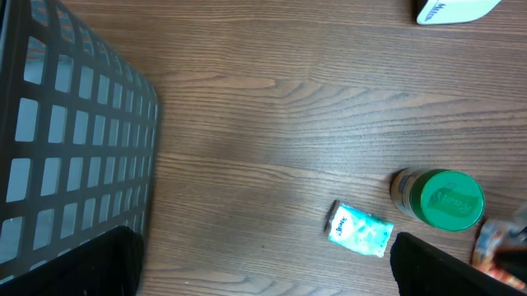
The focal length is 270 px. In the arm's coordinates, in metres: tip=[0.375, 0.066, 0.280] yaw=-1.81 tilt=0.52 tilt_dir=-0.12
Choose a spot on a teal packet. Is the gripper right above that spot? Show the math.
Teal packet: at (357, 230)
Going straight down, the gripper lands at: (277, 184)
Gap right in the image: about 0.105 m
Gap up in the image: about -0.056 m
Image right, in the arm's axes = (cos(yaw), sin(yaw)) = (cos(-1.81), sin(-1.81)) = (-0.237, -0.972)
Image up, in the arm's axes = (-sin(yaw), cos(yaw)) = (0.972, -0.237)
Move = gap right * image right + gap up * image up = 0.105 * (-0.237, -0.972) + (-0.056) * (0.972, -0.237) = (-0.079, -0.089) m
Target = tip + move = (0.375, 0.066) + (-0.079, -0.089) = (0.296, -0.023) m
Distance to move = sqrt((-0.079)^2 + (-0.089)^2) = 0.119 m
Lined up (within 0.02 m)? 0.119 >= 0.02, so no
